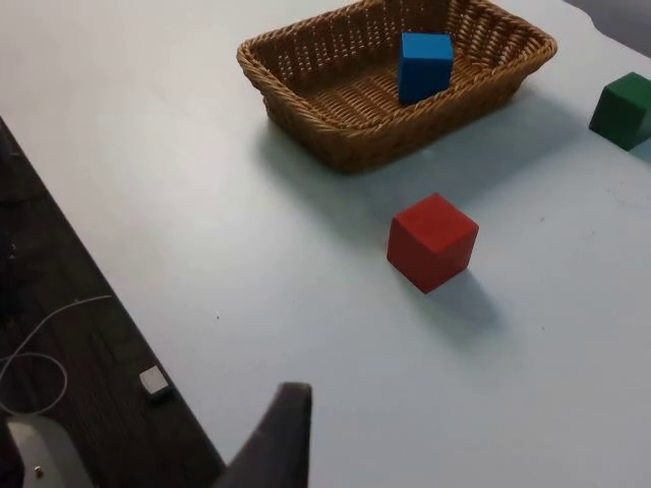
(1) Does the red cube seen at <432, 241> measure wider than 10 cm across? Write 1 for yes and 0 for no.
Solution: 0
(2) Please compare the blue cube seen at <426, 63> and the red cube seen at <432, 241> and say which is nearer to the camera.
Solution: The red cube is closest.
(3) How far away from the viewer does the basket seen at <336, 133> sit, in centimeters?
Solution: 52.4 cm, roughly.
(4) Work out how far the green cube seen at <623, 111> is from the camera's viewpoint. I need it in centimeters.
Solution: It's about 61.6 cm away.
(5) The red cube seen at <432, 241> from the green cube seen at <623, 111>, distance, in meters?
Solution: Somewhere around 0.292 m.
